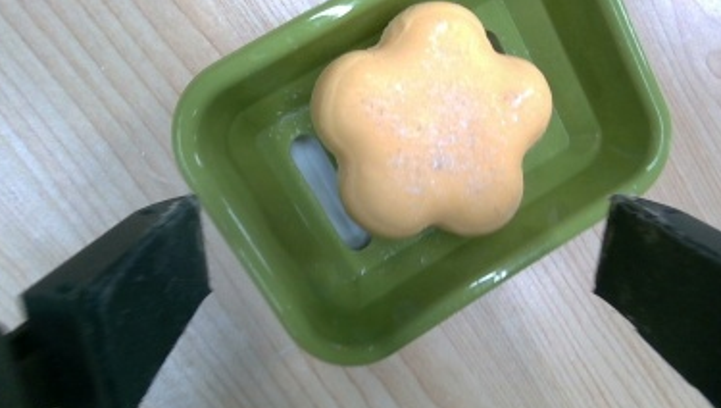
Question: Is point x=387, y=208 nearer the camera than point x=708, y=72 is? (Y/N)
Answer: Y

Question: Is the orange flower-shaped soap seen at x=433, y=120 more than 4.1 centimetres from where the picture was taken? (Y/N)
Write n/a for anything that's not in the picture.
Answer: Y

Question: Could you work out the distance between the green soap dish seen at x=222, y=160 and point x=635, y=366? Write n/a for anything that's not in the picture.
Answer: 17.8 centimetres

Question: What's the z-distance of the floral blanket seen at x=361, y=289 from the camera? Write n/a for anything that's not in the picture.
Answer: n/a

